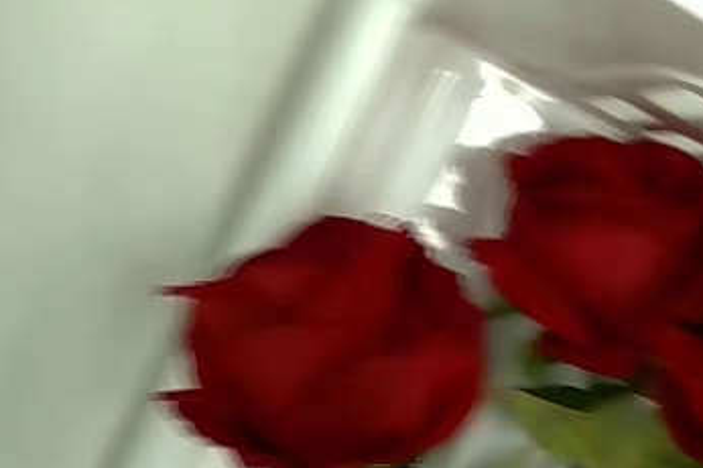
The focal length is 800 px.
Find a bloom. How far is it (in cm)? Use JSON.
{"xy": [332, 351], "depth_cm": 18.7}
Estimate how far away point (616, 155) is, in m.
0.24
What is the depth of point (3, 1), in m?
0.24
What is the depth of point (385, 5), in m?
0.23
